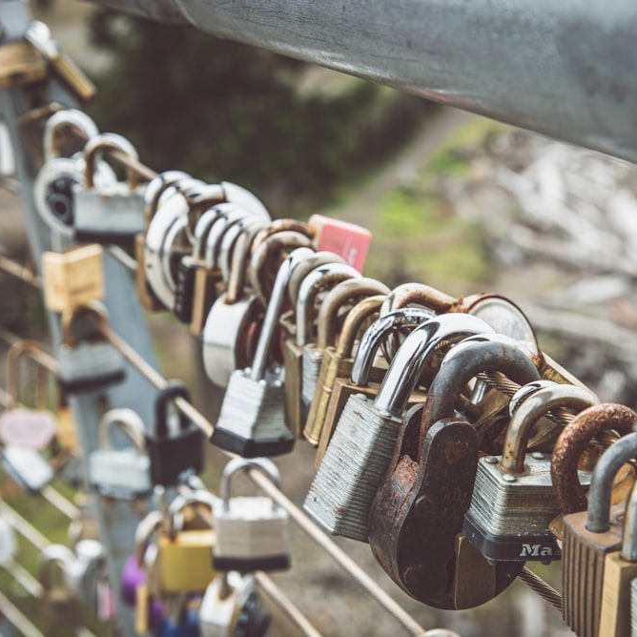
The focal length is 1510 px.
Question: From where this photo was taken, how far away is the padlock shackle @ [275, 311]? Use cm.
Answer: 61.4 cm

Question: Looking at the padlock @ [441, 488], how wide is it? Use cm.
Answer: 5.7 cm

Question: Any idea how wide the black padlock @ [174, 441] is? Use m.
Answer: 0.033 m

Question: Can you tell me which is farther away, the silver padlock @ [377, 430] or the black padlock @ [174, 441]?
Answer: The black padlock

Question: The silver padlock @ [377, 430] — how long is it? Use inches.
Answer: 3.5 in

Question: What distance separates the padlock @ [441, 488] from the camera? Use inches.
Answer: 21.1 in

